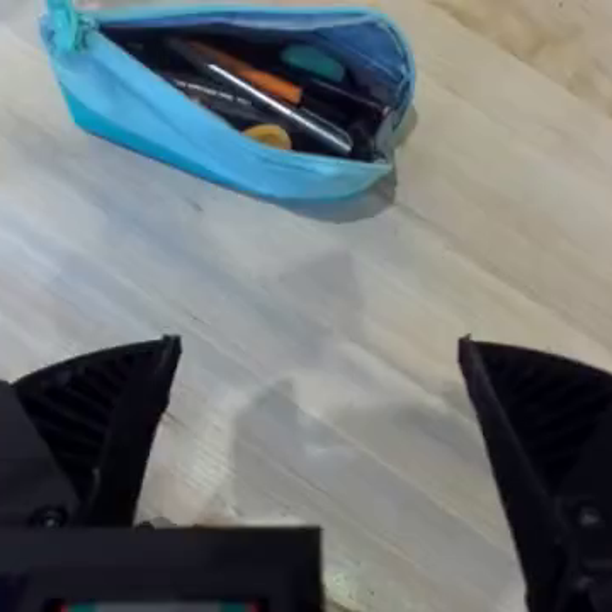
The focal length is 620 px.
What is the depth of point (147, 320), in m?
0.419
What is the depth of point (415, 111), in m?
0.430
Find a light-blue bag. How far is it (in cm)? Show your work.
Position in the image: (126, 104)
Edge pixels: (65, 97), (408, 106)
Size in pixels = sqrt((408 - 65)^2 + (106 - 97)^2) = 343 px
Physical size: about 22.1 cm
Depth = focal length * physical size / size in pixels = 620 * 22.1 / 343 = 39.9 cm
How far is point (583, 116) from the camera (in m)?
0.427
